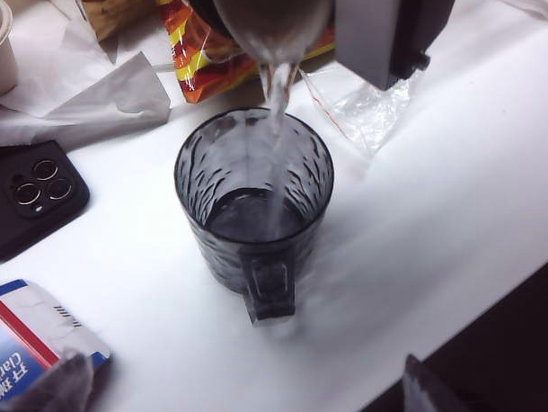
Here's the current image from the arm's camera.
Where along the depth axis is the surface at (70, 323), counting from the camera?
Its depth is about 0.241 m.
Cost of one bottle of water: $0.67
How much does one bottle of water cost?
$0.67
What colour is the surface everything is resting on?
The surface is white.
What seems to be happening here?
Pouring liquid into a mug
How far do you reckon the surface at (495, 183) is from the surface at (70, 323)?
About 0.306 m, straight-line.
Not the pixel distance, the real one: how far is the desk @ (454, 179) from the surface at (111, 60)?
Estimated: 0.291 m.
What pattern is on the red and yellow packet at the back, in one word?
Stripes
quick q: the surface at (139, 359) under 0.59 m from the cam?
yes
